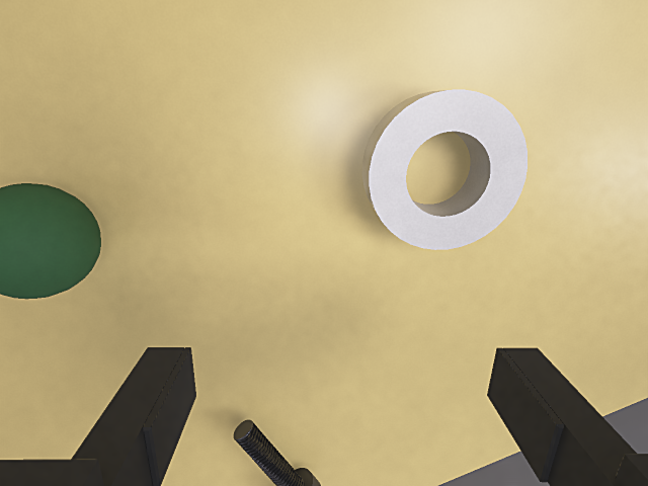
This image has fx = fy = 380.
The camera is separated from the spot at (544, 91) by one hundred fifty-one millimetres.
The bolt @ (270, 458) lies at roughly one hundred ninety-four millimetres from the camera.
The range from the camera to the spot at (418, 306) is one hundred eighty-three millimetres.
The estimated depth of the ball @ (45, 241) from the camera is one hundred twenty-seven millimetres.
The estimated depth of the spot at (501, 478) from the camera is five hundred twenty-nine millimetres.
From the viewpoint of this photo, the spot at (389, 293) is one hundred eighty millimetres away.
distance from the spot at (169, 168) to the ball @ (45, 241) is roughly fifty-one millimetres
